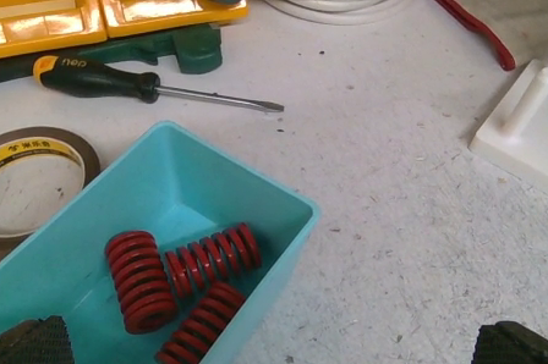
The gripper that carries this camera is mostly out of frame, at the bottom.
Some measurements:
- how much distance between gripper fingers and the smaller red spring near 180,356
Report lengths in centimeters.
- approx. 15.5 centimeters
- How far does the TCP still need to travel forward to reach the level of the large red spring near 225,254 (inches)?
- approx. 6.2 inches
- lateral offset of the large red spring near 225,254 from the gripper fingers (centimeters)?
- 3.0 centimeters left
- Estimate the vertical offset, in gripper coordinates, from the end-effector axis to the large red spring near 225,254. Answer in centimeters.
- 8.4 centimeters down
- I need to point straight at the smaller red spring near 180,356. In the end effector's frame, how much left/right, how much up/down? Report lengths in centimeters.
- 4.7 centimeters left, 10.7 centimeters down
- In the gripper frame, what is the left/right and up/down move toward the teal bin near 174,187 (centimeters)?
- 6.6 centimeters left, 6.4 centimeters down
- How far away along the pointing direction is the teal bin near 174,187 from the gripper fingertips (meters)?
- approx. 0.203 meters
